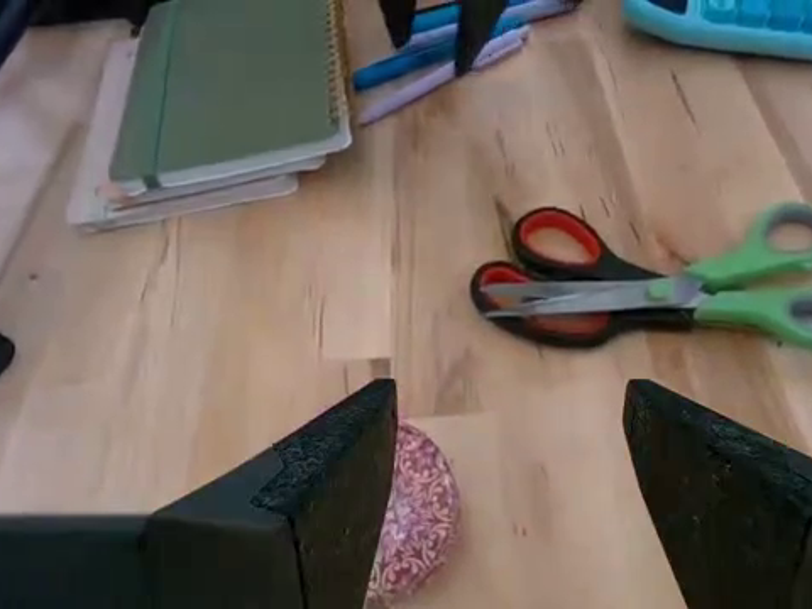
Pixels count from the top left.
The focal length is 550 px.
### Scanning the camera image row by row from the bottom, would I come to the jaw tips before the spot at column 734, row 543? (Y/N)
N

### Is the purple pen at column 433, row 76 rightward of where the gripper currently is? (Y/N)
N

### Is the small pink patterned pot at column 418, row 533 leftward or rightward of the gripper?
Left

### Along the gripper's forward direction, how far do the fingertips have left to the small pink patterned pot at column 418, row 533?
About 4.5 cm

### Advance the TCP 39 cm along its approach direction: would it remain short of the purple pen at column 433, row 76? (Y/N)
N

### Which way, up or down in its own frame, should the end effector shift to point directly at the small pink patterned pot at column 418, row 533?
Down

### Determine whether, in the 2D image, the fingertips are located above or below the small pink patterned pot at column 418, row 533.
Above

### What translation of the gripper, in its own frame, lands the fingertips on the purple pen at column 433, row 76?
Left 3.2 cm; up 7.7 cm; forward 28.8 cm

